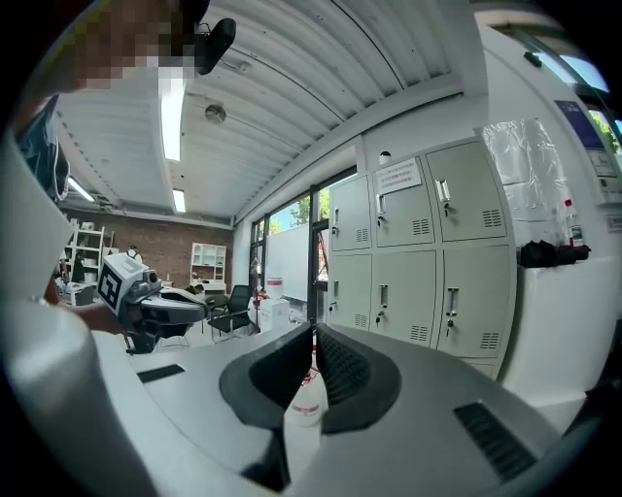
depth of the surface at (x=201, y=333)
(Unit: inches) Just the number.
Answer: 86.3
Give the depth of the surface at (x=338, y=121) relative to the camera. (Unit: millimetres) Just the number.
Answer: 1417
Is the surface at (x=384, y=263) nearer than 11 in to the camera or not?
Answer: no
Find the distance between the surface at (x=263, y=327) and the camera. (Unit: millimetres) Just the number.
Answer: 1871
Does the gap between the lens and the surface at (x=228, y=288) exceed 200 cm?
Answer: yes
